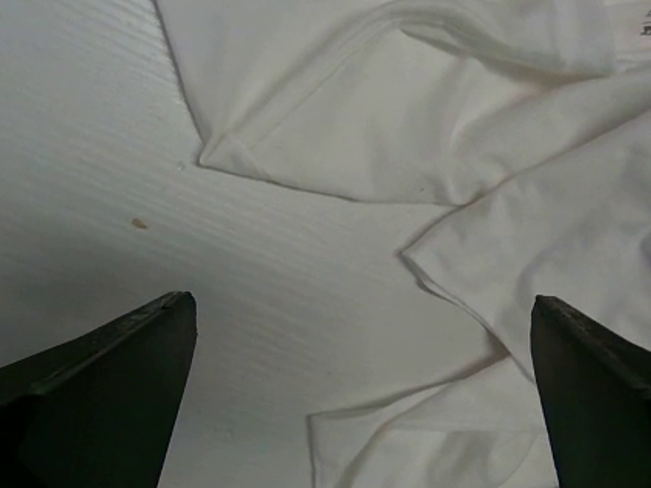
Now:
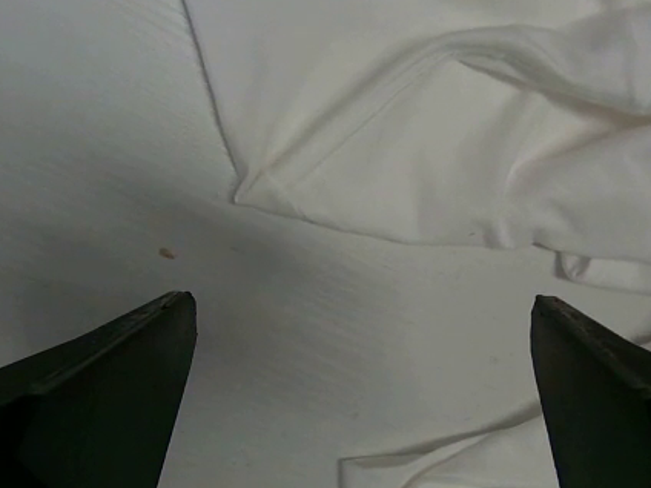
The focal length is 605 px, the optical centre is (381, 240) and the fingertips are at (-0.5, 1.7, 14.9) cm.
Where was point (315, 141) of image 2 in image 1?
[273, 103]
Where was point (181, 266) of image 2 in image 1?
[154, 235]
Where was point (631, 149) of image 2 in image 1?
[559, 105]
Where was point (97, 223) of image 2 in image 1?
[70, 196]
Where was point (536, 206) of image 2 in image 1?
[479, 160]
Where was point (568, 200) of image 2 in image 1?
[507, 153]
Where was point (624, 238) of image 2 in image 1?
[557, 186]
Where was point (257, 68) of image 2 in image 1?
[216, 38]
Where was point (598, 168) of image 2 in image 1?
[531, 123]
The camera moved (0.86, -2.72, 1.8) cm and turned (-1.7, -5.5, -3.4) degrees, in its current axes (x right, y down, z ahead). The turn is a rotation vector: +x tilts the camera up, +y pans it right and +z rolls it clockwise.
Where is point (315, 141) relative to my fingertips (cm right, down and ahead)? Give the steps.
In image 1: (273, 103)
Lens distortion: small
Corrected for the turn = (273, 103) rotated by (1.7, 5.5, 3.4) degrees = (340, 81)
Parallax in y = 81 - 141 = -60 px
Pixels from centre = 81 - 240 = -159 px
Depth = (focal length · move down - pixels from centre · move ahead) / parallax = (605 · (-2.72) - (-159) · 1.8) / (-60) = (-1645.6 - (-286.2)) / (-60) = -1359.4 / (-60) = 22.7 cm
Right of the camera = (x - centre x) · depth / focal length = (315 - 381) · 22.7 / 605 = -2.5 cm
Down from the camera = (y - centre y) · depth / focal length = (141 - 240) · 22.7 / 605 = -3.7 cm
Offset = (right, down, depth) - fingertips = (-2.5, -3.7, 22.7) - (-0.5, 1.7, 14.9) = (-2.0, -5.4, 7.8) cm
Is that point where the fingertips would close? no
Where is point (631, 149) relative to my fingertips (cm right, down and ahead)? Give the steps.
In image 1: (559, 105)
Lens distortion: small
Corrected for the turn = (559, 105) rotated by (1.7, 5.5, 3.4) degrees = (634, 94)
Parallax in y = 94 - 149 = -55 px
Pixels from centre = 94 - 240 = -146 px
Depth = (focal length · move down - pixels from centre · move ahead) / parallax = (605 · (-2.72) - (-146) · 1.8) / (-55) = (-1645.6 - (-262.8)) / (-55) = -1382.8 / (-55) = 25.1 cm
Right of the camera = (x - centre x) · depth / focal length = (631 - 381) · 25.1 / 605 = 10.4 cm
Down from the camera = (y - centre y) · depth / focal length = (149 - 240) · 25.1 / 605 = -3.8 cm
Offset = (right, down, depth) - fingertips = (10.4, -3.8, 25.1) - (-0.5, 1.7, 14.9) = (10.9, -5.5, 10.2) cm
Is that point where the fingertips would close? no
